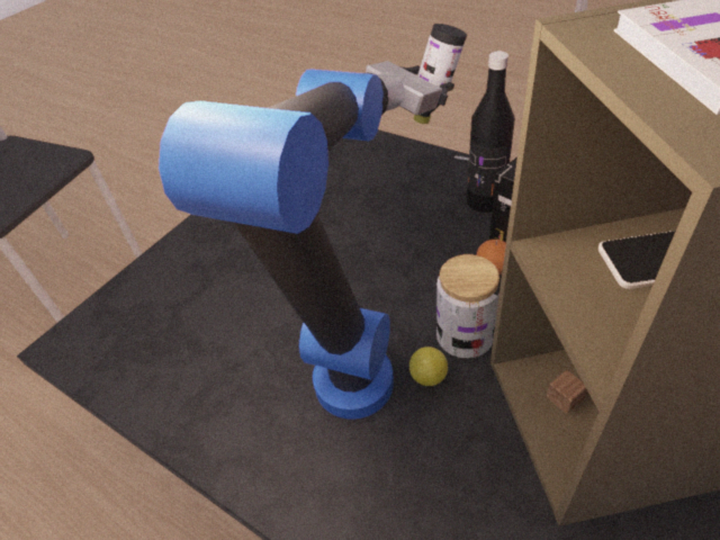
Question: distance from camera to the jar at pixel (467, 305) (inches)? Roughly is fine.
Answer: 30 inches

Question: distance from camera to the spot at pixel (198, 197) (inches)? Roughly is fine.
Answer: 16 inches

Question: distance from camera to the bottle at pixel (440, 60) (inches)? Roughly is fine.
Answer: 36 inches

